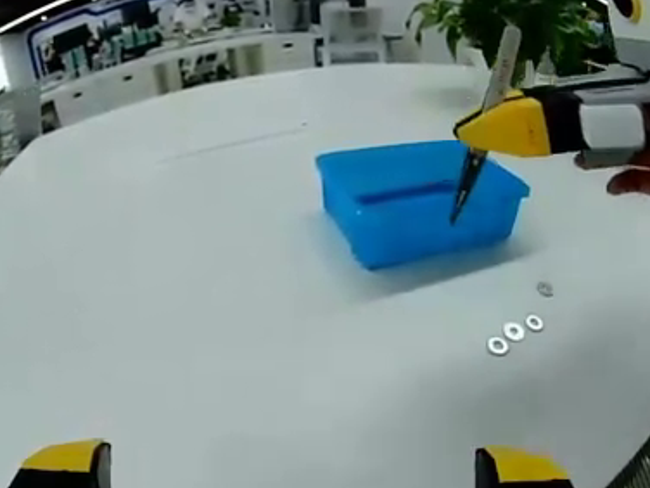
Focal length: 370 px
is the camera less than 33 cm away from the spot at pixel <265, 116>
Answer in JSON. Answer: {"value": false}
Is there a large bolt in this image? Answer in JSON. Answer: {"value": false}
